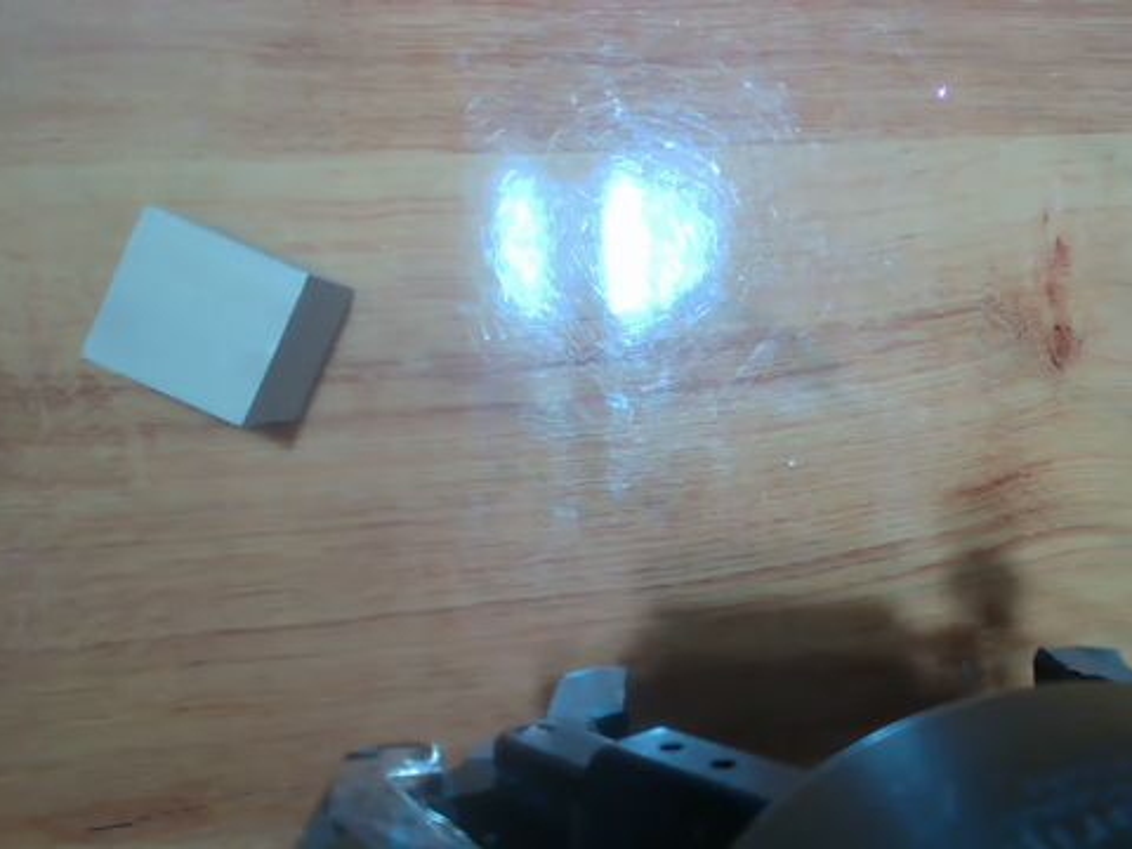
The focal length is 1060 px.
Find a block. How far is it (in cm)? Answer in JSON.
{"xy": [215, 326], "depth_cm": 36.6}
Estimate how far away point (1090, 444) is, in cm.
42.6
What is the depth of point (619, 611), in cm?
42.7
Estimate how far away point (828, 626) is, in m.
0.427
